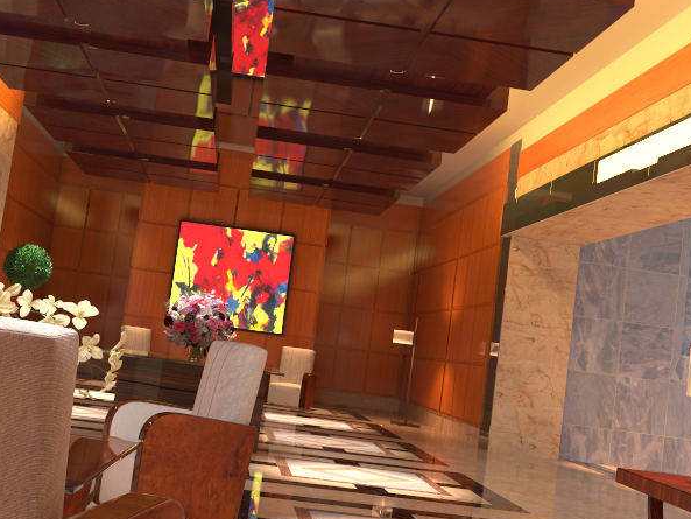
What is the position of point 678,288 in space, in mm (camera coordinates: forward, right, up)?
(13596, 4353, -379)

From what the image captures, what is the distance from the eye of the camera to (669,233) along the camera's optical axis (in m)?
13.6

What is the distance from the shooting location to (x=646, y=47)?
372 inches

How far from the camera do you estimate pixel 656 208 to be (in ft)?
32.7

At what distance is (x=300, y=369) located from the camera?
1692 cm

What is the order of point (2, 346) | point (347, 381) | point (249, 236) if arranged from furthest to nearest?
point (347, 381) → point (249, 236) → point (2, 346)

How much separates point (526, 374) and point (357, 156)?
11.7ft

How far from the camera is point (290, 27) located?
296 inches

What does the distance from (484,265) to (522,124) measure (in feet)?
6.94

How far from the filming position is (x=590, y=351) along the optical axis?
1340 cm

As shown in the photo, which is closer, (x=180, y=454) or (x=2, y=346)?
(x=2, y=346)

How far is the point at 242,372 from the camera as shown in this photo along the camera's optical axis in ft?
16.9

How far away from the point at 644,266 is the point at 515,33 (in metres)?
7.26

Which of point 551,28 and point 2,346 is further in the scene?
point 551,28

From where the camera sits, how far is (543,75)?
7.94 m

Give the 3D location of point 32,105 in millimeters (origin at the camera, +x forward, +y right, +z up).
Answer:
(11536, -3532, 1733)

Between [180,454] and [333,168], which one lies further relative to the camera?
[333,168]

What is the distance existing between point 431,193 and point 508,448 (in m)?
7.41

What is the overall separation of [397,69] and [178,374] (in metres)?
3.18

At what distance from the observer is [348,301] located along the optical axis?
1991 cm

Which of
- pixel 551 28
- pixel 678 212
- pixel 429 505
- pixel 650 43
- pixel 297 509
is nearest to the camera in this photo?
pixel 297 509

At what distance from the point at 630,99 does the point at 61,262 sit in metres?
12.7

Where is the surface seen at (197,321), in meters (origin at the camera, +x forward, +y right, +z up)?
(9.22, -1.33, -0.55)
